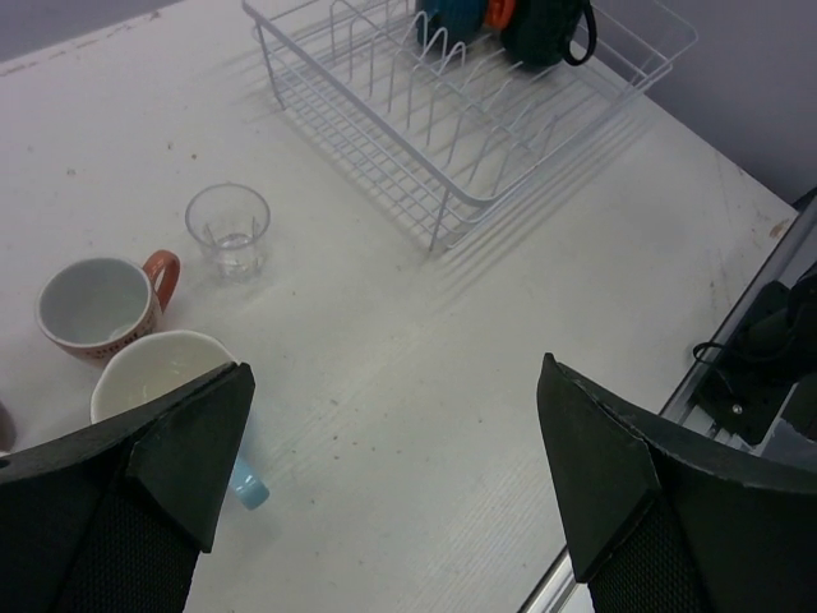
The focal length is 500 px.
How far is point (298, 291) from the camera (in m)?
0.448
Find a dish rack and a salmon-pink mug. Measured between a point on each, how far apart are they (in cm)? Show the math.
Dish rack: at (447, 134), depth ≈ 56.6 cm
Salmon-pink mug: at (100, 303), depth ≈ 34.2 cm
Gap across the image ≈ 32.1 cm
Depth gap = 56.6 - 34.2 = 22.4 cm
Straight-line distance = sqrt(gap across the image^2 + depth gap^2) = sqrt(32.1^2 + 22.4^2) = 39.1 cm
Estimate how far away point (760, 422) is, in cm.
46.8
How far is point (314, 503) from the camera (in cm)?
37.5
